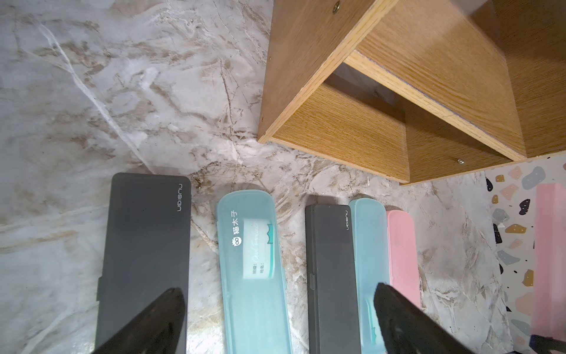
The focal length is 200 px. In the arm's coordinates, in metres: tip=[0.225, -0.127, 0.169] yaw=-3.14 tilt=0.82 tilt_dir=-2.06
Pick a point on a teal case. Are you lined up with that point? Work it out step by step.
Teal case: pixel (367, 245)
Going straight down, the gripper lands at: (221, 261)
Offset right in the image ~ 0.228 m
Offset up in the image ~ 0.011 m
Image right, in the arm's axes = (cos(yaw), sin(yaw)) = (cos(-3.14), sin(-3.14)) = (-1.000, -0.002)
Image up, in the arm's axes = (-sin(yaw), cos(yaw)) = (0.002, -1.000)
Move = offset right * image right + offset up * image up = 0.228 * (-1.000, -0.002) + 0.011 * (0.002, -1.000) = (-0.228, -0.011) m
Target = tip + move = (0.225, -0.127) + (-0.228, -0.011) = (-0.003, -0.138) m
Distance to move = sqrt((-0.228)**2 + (-0.011)**2) = 0.228 m
Lined up (within 0.02 m)? 0.228 >= 0.02, so no
